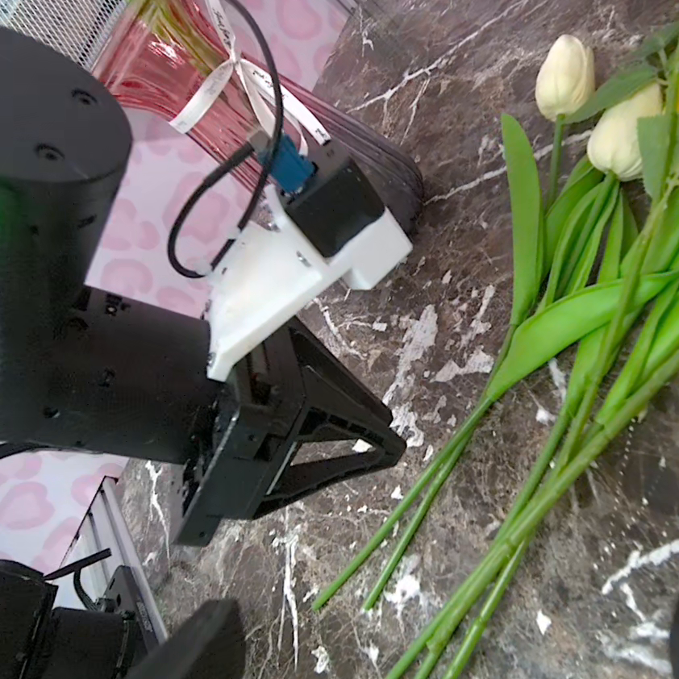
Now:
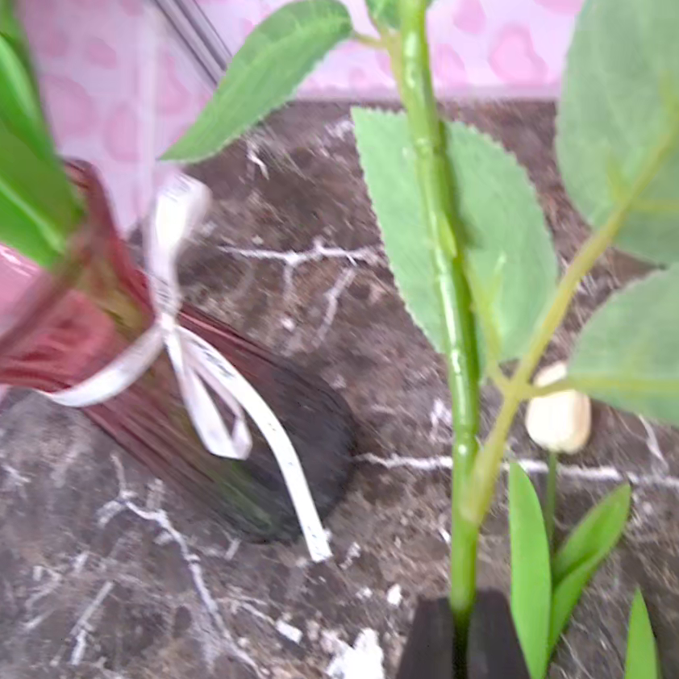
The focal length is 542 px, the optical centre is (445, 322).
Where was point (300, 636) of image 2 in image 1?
[386, 326]
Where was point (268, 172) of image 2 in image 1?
[375, 45]
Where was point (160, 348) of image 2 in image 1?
[230, 75]
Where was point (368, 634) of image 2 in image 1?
[429, 308]
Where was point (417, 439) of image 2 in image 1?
[467, 171]
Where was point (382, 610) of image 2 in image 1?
[438, 290]
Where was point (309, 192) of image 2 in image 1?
[401, 42]
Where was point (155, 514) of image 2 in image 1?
hidden
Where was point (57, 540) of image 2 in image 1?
hidden
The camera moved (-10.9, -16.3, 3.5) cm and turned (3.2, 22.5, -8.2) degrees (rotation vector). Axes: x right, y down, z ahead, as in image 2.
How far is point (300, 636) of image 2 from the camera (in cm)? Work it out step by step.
Match in image 1: (386, 326)
Lens distortion: small, but non-square pixels can throw off triangulation
Depth by eye ~ 31.5 cm
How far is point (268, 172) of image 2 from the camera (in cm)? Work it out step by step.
Match in image 1: (375, 45)
Lens distortion: small, but non-square pixels can throw off triangulation
Depth by eye ~ 58.0 cm
